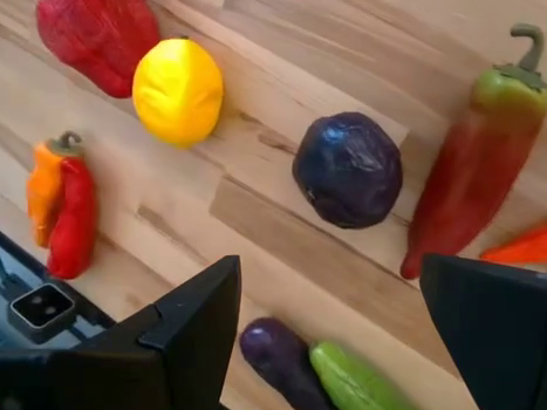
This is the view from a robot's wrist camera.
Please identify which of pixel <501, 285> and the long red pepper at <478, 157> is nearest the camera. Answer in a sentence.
When pixel <501, 285> and the long red pepper at <478, 157> are compared by distance to the camera, the closer is pixel <501, 285>.
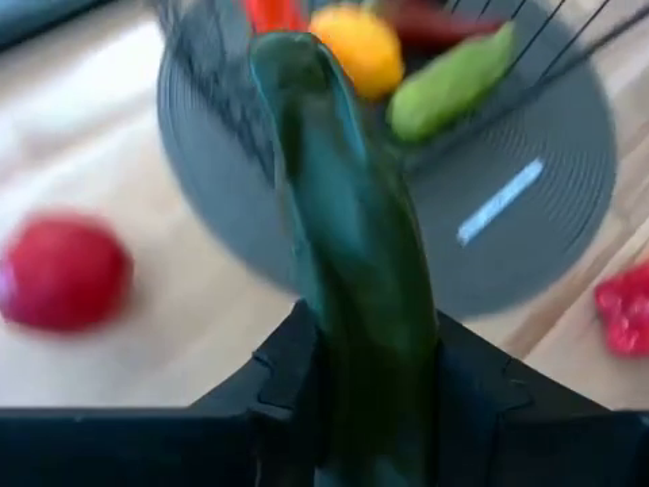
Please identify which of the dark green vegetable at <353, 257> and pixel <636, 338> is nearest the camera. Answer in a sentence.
When the dark green vegetable at <353, 257> and pixel <636, 338> are compared by distance to the camera, the closer is the dark green vegetable at <353, 257>.
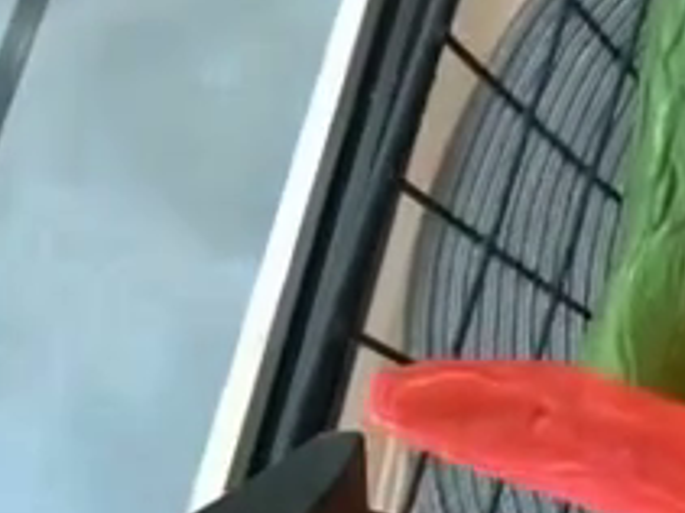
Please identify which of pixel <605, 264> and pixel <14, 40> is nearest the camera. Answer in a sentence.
When pixel <605, 264> and pixel <14, 40> are compared by distance to the camera, the closer is pixel <605, 264>.
